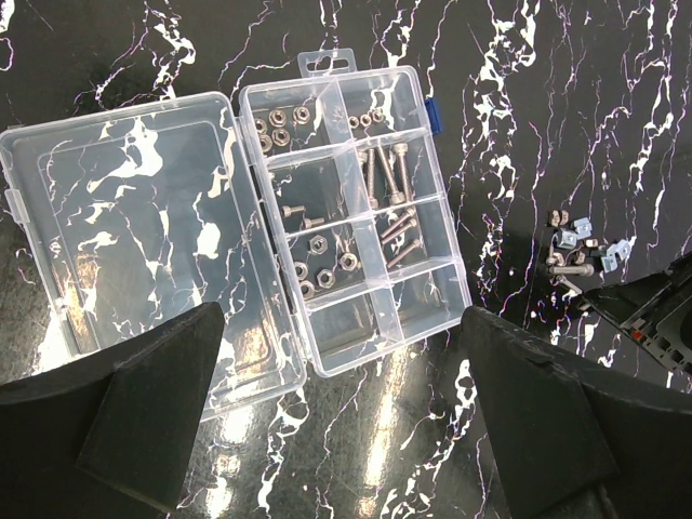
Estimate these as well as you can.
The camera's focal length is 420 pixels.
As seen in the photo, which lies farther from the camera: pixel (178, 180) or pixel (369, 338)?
Pixel (369, 338), by depth.

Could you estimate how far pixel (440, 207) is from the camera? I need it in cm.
About 32.5 centimetres from the camera.

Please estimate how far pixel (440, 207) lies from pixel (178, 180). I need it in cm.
~19.1 centimetres

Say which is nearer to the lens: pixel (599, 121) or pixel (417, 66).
It looks like pixel (417, 66) is nearer.

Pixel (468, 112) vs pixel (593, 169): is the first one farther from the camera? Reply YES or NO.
NO

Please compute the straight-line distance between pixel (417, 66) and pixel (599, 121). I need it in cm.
Straight line: 22.3 centimetres.

